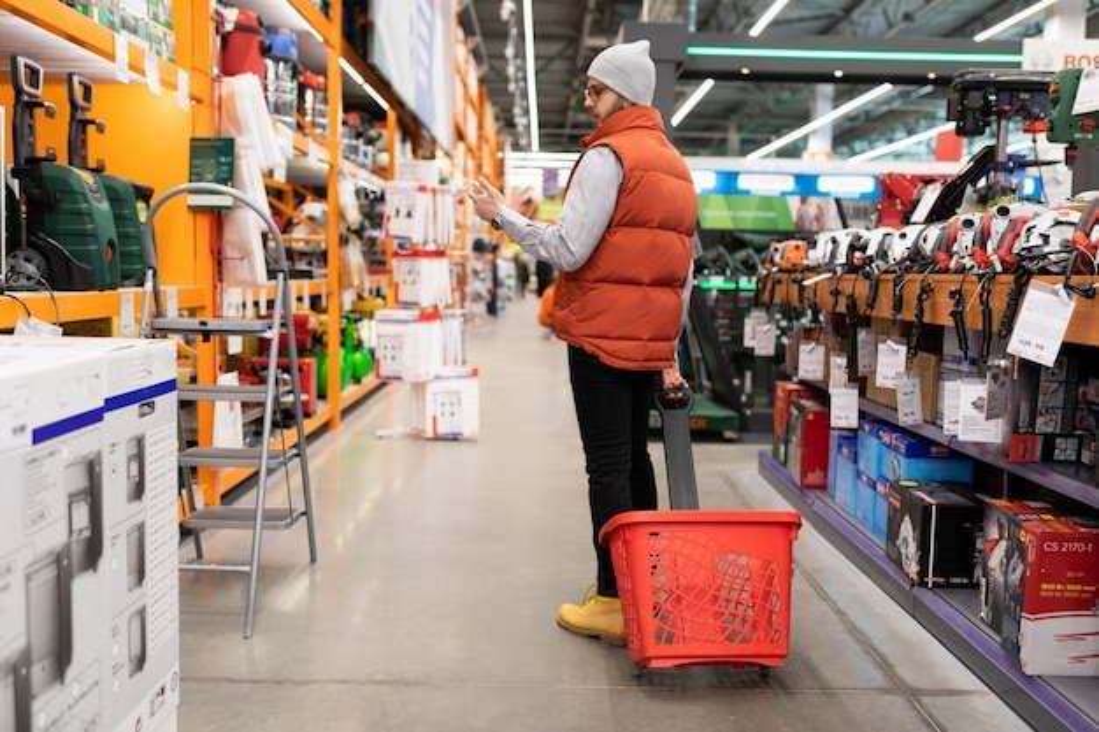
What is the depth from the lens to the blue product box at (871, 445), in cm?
388.1
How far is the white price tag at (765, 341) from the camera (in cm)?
544.1
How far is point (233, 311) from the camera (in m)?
4.539
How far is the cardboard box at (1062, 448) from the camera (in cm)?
278.1
